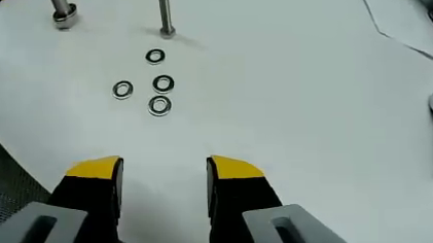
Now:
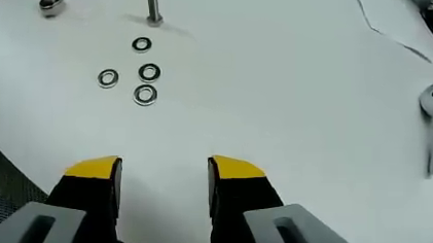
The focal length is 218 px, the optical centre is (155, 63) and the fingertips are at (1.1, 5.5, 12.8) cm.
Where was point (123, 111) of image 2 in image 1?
[137, 122]
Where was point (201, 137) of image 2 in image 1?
[209, 144]
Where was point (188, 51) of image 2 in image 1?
[200, 62]
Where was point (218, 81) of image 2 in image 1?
[229, 91]
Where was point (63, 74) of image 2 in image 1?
[77, 86]
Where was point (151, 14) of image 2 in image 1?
[164, 27]
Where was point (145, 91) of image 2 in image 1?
[159, 102]
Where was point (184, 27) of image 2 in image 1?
[195, 37]
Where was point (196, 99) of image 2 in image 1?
[208, 109]
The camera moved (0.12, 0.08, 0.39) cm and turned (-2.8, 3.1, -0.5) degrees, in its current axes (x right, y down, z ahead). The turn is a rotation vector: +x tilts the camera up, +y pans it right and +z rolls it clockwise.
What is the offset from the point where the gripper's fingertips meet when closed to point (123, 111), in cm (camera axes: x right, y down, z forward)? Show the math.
In image 1: (137, 122)
Lens distortion: small
Corrected for the turn = (137, 122) rotated by (2.8, -3.1, 0.5) degrees = (125, 111)
Shift in x = 125 − 123 = 2 px, too small to triangulate
Depth by eye ≈ 17.1 cm
Right of the camera = (x − centre x) × depth ÷ focal length = (123 − 155) × 17.1 ÷ 218 = -2.5 cm
Down from the camera = (y − centre y) × depth ÷ focal length = (111 − 63) × 17.1 ÷ 218 = 3.8 cm
Offset = (right, down, depth) − fingertips = (-2.5, 3.8, 17.1) − (1.1, 5.5, 12.8) = (-3.6, -1.7, 4.3) cm
Would closing now pinch that exact spot? no
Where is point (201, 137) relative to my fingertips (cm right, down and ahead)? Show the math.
In image 1: (209, 144)
Lens distortion: small
Corrected for the turn = (209, 144) rotated by (2.8, -3.1, 0.5) degrees = (195, 132)
Shift in x = 195 − 201 = -6 px, too small to triangulate
Depth by eye ≈ 15.2 cm
Right of the camera ≈ 3.4 cm
Down from the camera ≈ 5.5 cm
Offset = (right, down, depth) − fingertips = (3.4, 5.5, 15.2) − (1.1, 5.5, 12.8) = (2.3, 0.0, 2.4) cm
Would closing now pinch that exact spot? no
